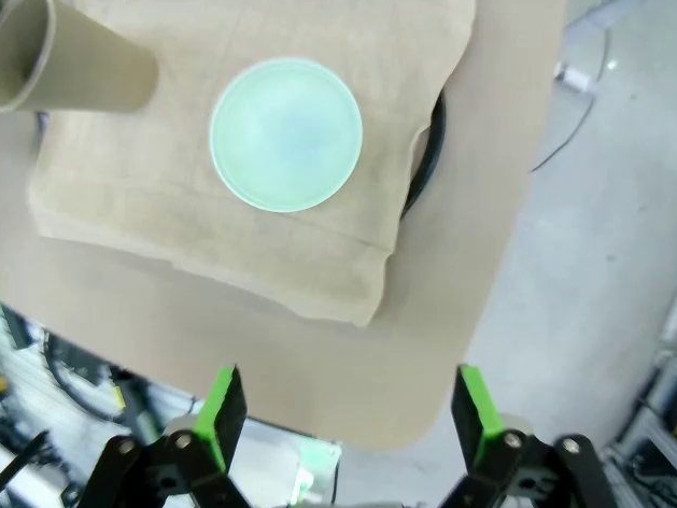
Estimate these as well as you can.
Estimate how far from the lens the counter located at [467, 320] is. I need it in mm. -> Estimated at 354mm.
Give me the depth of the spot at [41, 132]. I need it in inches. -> Somewhere near 13.5in.
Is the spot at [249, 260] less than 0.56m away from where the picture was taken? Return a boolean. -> True
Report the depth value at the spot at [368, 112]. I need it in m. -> About 0.311m.
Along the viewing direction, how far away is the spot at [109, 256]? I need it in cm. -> That's 37.2cm.
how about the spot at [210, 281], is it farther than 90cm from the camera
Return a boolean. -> False
